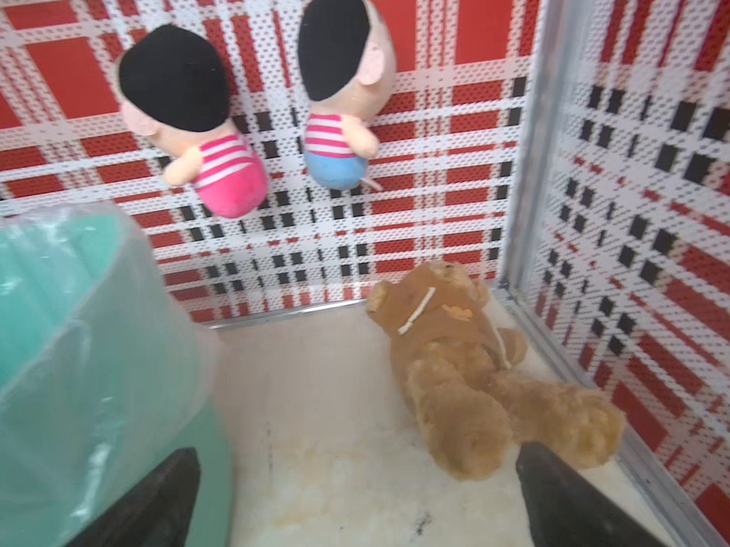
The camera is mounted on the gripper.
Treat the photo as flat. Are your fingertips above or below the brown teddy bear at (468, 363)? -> below
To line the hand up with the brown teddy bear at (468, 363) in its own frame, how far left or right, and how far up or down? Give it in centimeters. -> right by 11.3, down by 12.7
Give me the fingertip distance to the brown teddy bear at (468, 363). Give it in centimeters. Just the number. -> 26.7
